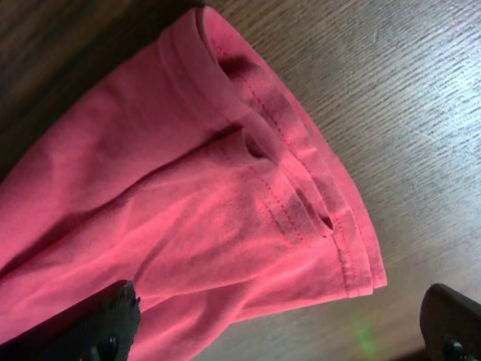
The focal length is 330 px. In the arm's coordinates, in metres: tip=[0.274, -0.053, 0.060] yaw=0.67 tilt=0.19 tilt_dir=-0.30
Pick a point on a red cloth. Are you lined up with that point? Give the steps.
Red cloth: pixel (180, 192)
Where the gripper would land: (267, 194)
Gap right in the image ≈ -0.035 m
Gap up in the image ≈ 0.004 m
Image right, in the arm's axes = (cos(yaw), sin(yaw)) = (cos(0.67), sin(0.67)) = (0.784, 0.621)
Image up, in the arm's axes = (-sin(yaw), cos(yaw)) = (-0.621, 0.784)
Move = gap right × image right + gap up × image up = -0.035 × (0.784, 0.621) + 0.004 × (-0.621, 0.784) = (-0.030, -0.019) m
Goal = tip + move = (0.274, -0.053) + (-0.030, -0.019) = (0.244, -0.072) m
Distance to move = √((-0.030)² + (-0.019)²) = 0.036 m
Lined up (within 0.02 m)? 0.036 ≥ 0.02, so no
